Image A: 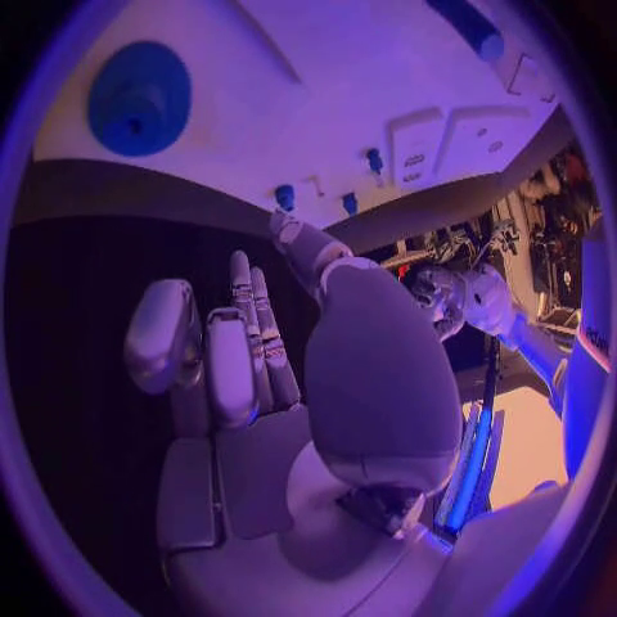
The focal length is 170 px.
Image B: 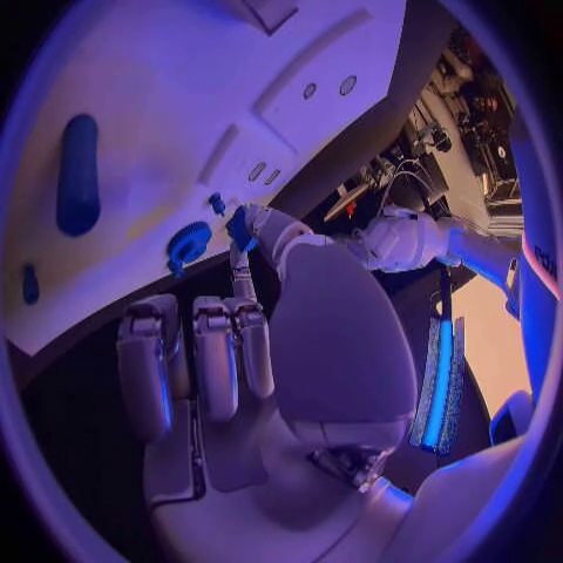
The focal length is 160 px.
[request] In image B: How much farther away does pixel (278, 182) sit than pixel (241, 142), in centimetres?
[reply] Around 11.3 centimeters
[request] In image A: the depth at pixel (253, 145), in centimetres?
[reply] Around 11.1 centimeters
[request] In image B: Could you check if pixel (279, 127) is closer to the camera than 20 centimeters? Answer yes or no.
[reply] Yes
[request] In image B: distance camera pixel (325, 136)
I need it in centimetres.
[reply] Around 17.6 centimeters
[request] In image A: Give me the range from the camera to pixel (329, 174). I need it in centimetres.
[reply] Around 17.0 centimeters
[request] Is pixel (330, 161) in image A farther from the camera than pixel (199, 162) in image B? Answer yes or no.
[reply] Yes
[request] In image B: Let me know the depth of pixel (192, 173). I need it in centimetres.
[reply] Around 10.6 centimeters
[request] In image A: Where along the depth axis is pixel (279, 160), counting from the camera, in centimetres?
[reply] Around 13.4 centimeters
